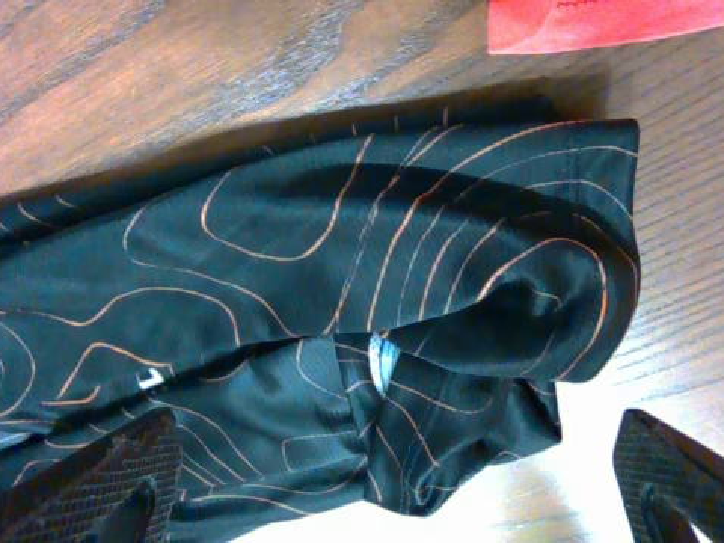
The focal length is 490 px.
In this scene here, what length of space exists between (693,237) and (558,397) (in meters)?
0.085

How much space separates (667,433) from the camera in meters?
0.077

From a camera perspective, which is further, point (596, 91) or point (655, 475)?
point (596, 91)

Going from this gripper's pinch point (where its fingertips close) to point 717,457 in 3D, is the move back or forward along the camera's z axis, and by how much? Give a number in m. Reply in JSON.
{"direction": "back", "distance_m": 0.026}

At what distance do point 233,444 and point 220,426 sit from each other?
0.010 metres

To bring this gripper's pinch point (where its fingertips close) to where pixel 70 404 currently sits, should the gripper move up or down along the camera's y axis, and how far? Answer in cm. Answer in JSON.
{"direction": "down", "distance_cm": 2.4}

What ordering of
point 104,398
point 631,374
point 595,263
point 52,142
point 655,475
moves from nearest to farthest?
point 655,475
point 595,263
point 52,142
point 631,374
point 104,398

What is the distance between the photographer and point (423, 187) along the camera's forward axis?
0.492 feet

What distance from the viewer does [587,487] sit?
23.6cm

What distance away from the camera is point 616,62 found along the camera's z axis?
5.45 inches

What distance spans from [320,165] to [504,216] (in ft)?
0.193

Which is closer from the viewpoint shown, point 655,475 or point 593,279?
point 655,475

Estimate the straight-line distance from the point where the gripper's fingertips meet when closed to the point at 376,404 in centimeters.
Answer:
10.1

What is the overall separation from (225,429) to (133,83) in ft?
0.459

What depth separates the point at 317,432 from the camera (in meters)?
0.210

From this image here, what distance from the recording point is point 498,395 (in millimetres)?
170

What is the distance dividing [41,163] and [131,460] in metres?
0.128

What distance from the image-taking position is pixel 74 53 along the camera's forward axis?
149 millimetres

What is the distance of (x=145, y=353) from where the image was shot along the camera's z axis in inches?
7.97

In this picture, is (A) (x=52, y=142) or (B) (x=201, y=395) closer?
(A) (x=52, y=142)

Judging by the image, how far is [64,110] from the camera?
158mm

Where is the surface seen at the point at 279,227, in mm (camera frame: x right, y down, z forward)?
(-26, -15, 162)

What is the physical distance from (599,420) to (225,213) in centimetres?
18.0

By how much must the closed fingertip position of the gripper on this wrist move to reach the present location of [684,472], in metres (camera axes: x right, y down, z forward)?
(0.042, -0.004, -0.025)

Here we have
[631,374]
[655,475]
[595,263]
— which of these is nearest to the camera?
[655,475]

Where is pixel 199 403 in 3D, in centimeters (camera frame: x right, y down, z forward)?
(-6.8, 5.6, 21.3)

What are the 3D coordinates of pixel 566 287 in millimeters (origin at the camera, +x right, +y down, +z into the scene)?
(62, 5, 144)
